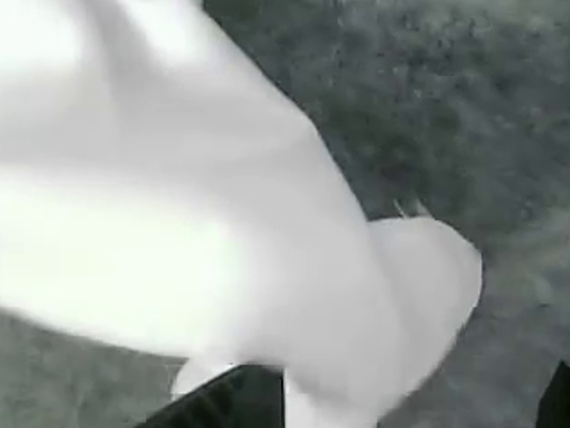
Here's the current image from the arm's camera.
**Question:** please estimate depth for pixel (x=471, y=255)
In cm, please. Tell me briefly.
**Answer:** Roughly 18.5 cm.

**Question:** What's the range from the camera to pixel (x=561, y=206), in cm? Tell me briefly.
**Answer:** Roughly 18.3 cm.

**Question:** What depth would a depth sensor at the camera report for pixel (x=448, y=118), in cm? Tell me briefly.
**Answer:** Approximately 17.8 cm.

**Question:** Measure the straight-line distance from pixel (x=471, y=255) to pixel (x=516, y=139). In cm, please. Answer in a sentence.
**Answer:** They're about 2.8 cm apart.

